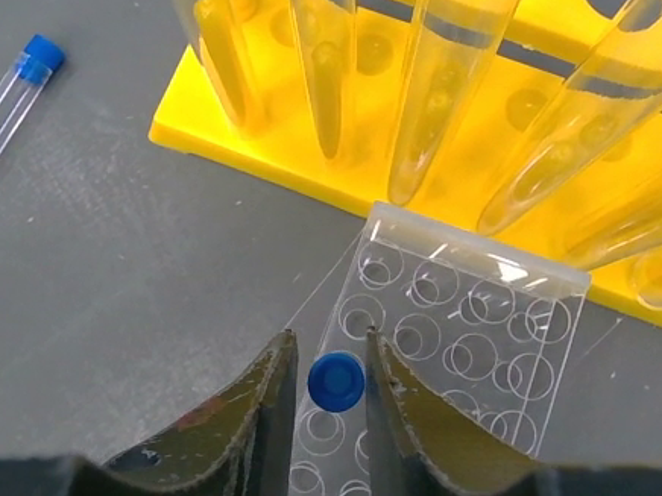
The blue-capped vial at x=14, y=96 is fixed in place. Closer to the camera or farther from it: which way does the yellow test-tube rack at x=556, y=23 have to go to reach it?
Farther.

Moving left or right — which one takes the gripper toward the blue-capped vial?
Left.

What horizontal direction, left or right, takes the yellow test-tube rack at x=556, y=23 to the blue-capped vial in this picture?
Left.

